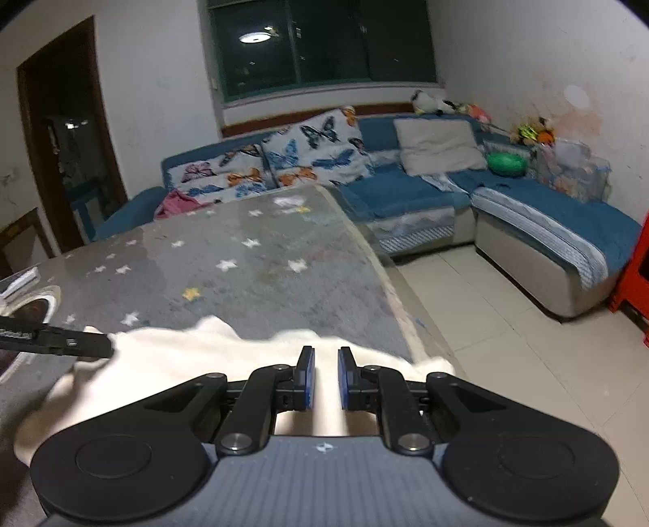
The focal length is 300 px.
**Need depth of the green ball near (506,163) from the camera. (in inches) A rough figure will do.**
about 58 inches

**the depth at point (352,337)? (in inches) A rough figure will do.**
about 8 inches

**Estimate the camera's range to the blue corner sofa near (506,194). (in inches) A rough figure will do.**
about 48 inches

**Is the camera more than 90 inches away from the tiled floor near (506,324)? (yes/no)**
no

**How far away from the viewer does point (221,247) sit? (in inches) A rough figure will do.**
about 15 inches

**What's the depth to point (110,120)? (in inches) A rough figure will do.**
about 58 inches

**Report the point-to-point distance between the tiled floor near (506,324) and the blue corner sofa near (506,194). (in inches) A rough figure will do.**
about 25 inches

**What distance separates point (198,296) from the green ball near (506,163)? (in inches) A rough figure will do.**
about 72 inches

